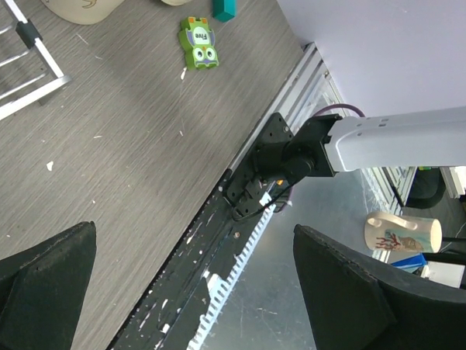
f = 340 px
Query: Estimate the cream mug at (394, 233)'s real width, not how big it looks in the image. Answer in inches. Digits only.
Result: 3.3
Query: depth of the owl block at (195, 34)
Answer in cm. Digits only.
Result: 47.4
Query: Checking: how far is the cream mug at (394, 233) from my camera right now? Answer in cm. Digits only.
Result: 77.0
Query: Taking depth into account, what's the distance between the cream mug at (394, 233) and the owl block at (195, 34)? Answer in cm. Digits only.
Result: 63.2
